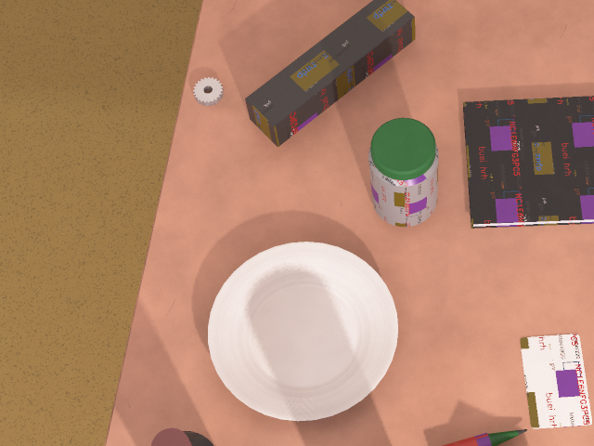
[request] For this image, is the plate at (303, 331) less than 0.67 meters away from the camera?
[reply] no
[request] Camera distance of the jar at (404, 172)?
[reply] The depth is 1.12 meters.
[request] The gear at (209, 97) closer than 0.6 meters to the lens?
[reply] no
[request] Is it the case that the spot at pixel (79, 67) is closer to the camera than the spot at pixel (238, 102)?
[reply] no
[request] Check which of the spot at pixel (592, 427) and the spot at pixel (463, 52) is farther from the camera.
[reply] I'd go with the spot at pixel (463, 52).
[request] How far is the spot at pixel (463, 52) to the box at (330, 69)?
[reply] That's roughly 0.15 meters.
